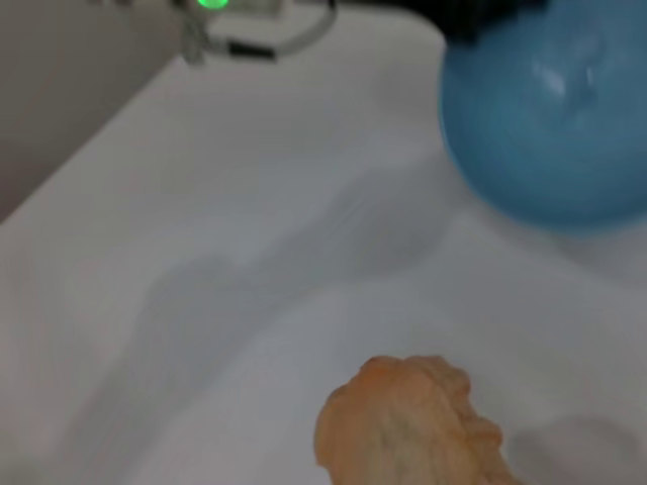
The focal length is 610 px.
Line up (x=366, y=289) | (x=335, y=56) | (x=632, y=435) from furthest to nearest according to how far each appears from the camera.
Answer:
(x=335, y=56) > (x=366, y=289) > (x=632, y=435)

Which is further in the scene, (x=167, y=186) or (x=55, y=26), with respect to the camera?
(x=55, y=26)

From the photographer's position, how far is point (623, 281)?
0.32 m

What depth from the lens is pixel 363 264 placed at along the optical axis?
399 millimetres

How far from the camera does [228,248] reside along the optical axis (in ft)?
1.53

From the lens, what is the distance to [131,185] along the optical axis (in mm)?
577

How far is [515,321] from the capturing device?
0.33 m

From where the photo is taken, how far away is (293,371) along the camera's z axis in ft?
1.23

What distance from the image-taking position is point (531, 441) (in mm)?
294

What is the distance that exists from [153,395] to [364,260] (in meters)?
0.17

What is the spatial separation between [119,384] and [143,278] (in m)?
0.09

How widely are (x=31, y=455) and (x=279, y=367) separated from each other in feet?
0.65

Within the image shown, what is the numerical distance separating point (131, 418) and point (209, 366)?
63 millimetres

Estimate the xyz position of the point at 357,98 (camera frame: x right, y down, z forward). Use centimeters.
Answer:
(2.2, -11.8, 49.6)

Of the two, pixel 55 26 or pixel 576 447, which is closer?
pixel 576 447

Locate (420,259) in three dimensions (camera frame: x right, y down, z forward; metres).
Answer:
(0.056, 0.009, 0.381)

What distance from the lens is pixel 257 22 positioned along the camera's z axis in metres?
0.64

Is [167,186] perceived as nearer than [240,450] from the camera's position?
No

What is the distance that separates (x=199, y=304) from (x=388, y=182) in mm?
162

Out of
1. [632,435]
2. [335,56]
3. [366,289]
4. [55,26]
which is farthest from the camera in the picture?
[55,26]

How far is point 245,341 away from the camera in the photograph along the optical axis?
1.335 feet

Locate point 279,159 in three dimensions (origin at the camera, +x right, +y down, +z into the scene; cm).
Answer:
(-4.1, -6.9, 49.9)
